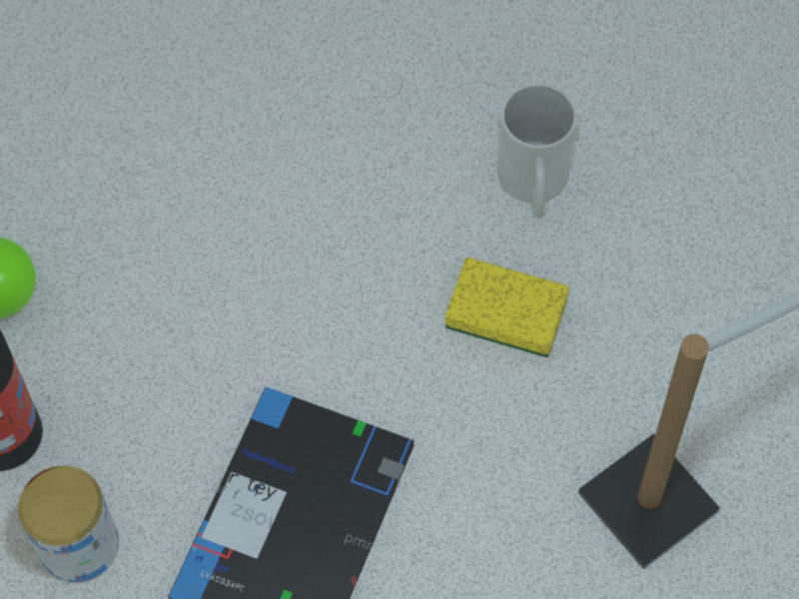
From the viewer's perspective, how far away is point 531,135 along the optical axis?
1.968 metres

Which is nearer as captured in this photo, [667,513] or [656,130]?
[667,513]

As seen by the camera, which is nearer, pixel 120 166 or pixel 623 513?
pixel 623 513

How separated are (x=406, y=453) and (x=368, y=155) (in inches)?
13.07

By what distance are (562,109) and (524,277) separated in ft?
0.555

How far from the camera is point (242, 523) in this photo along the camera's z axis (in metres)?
1.791

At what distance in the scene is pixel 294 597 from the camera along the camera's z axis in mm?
1760

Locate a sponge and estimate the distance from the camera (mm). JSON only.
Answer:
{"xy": [506, 306], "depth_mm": 1868}

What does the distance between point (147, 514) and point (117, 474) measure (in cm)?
5.0

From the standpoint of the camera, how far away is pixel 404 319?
1895 millimetres

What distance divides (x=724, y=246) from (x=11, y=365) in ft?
2.313

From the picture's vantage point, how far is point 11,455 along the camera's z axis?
71.02 inches

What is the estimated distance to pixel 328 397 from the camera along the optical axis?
1.859 m

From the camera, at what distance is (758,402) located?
1.853 metres

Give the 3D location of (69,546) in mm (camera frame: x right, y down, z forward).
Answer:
(-286, 214, 1690)

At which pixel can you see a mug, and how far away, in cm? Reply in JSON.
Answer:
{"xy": [537, 126], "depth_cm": 195.2}

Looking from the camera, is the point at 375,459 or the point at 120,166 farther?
the point at 120,166

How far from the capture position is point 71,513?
5.553 feet

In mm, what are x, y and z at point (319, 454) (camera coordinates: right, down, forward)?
(-75, 145, 1821)
